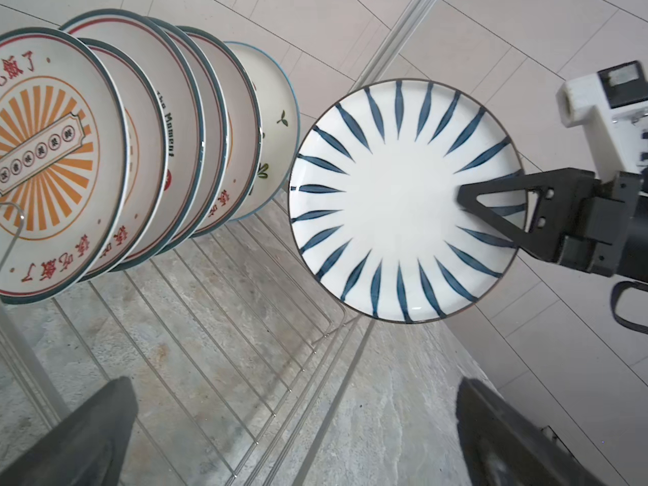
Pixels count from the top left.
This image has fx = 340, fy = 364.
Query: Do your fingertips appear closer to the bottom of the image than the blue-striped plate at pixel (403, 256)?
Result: yes
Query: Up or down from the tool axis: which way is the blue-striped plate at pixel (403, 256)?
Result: down
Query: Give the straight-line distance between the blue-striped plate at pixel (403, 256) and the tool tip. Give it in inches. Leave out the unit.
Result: 9.4
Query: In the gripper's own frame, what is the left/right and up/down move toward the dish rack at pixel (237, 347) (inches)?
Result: left: 2.2, then down: 7.9
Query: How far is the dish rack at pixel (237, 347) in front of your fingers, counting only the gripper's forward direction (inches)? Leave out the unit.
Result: 7.7
